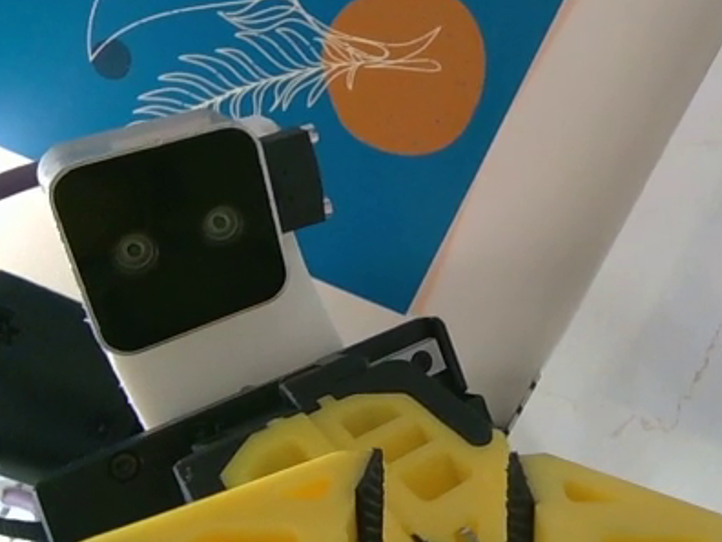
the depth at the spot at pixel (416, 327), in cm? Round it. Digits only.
19
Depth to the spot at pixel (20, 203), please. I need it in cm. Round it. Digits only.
71
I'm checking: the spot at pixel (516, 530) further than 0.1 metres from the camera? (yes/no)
No.
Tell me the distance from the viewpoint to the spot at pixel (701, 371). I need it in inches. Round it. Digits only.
19
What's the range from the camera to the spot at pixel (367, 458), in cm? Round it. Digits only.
9
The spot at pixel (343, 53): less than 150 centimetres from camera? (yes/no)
Yes.
